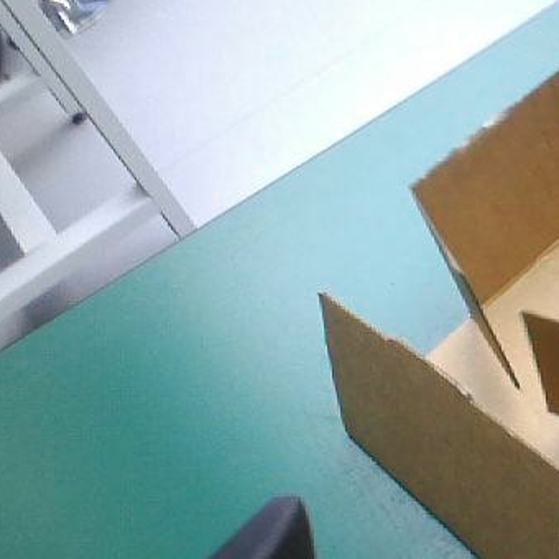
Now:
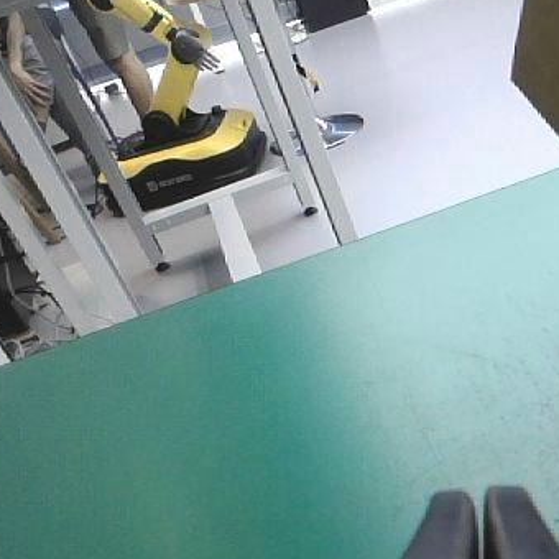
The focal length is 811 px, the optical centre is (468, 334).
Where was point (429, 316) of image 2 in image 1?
[270, 365]
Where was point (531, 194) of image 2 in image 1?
[349, 165]
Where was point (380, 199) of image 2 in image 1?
[158, 91]
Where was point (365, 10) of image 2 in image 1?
out of view
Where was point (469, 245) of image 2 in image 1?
[293, 251]
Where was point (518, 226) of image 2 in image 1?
[344, 215]
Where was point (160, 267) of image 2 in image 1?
out of view
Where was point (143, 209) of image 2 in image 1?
out of view
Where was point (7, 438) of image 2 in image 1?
out of view
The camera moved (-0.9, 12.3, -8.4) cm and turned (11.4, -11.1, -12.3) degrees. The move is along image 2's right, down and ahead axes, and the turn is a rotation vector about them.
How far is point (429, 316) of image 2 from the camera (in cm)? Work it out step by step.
Match in image 1: (270, 365)
Lens distortion: small
With the camera's turn undone = (270, 365) rotated by (-11.4, 11.1, 12.3) degrees = (408, 499)
Disparity in y = 499 − 316 = 183 px
Pixels from centre = 499 − 334 = 165 px
Depth = (focal length × move down − pixels from centre × move ahead) / disparity = (811 × 12.3 − 165 × (-8.4)) / 183 = (9975.3 − (-1386)) / 183 = 11361.3 / 183 = 62.1 cm
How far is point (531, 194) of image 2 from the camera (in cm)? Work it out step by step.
Match in image 1: (349, 165)
Lens distortion: small
With the camera's turn undone = (349, 165) rotated by (-11.4, 11.1, 12.3) degrees = (528, 324)
Disparity in y = 324 − 194 = 130 px
Pixels from centre = 324 − 334 = -10 px
Depth = (focal length × move down − pixels from centre × move ahead) / disparity = (811 × 12.3 − (-10) × (-8.4)) / 130 = (9975.3 − 84) / 130 = 9891.3 / 130 = 76.1 cm
